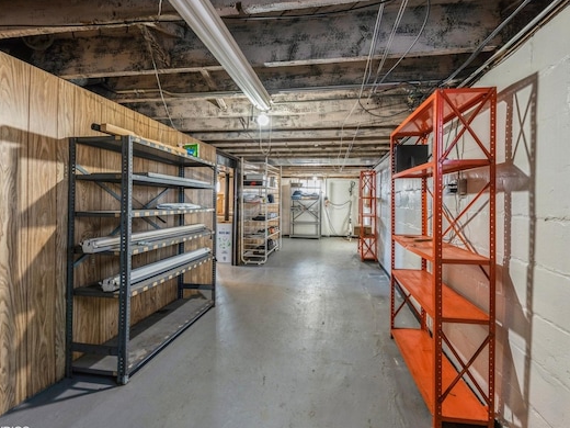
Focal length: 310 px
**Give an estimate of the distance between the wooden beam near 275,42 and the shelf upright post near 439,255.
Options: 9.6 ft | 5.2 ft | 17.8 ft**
5.2 ft

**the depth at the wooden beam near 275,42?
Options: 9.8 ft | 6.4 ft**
6.4 ft

